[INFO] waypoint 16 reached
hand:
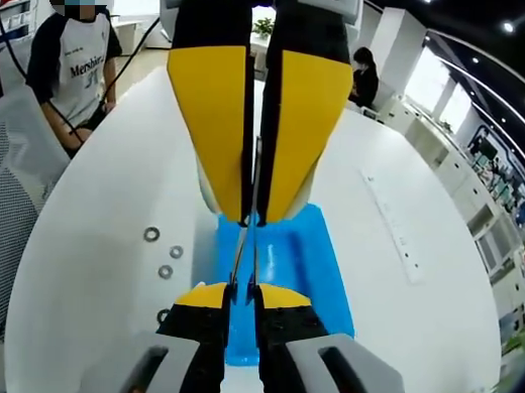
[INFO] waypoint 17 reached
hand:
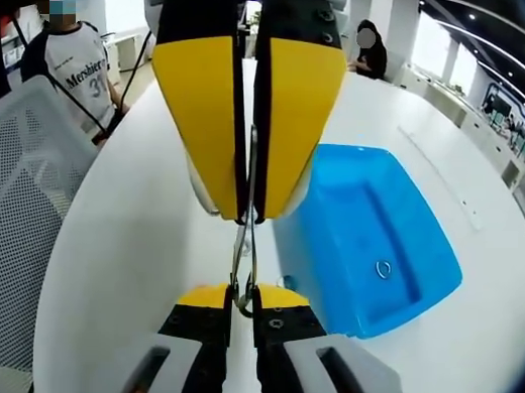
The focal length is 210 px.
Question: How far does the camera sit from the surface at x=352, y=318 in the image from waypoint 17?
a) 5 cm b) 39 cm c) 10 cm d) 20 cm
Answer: c)

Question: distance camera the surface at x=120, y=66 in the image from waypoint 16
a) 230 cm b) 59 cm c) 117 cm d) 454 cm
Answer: a)

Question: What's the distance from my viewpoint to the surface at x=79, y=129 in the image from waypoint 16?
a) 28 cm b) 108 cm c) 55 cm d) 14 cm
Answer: c)

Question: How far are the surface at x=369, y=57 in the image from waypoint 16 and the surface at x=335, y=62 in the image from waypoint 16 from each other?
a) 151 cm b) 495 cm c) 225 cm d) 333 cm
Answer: c)

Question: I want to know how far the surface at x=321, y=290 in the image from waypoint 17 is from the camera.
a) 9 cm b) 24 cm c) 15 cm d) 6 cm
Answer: c)

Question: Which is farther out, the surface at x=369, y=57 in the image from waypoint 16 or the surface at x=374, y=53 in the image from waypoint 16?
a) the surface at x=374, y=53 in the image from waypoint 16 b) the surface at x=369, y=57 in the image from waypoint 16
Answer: a)

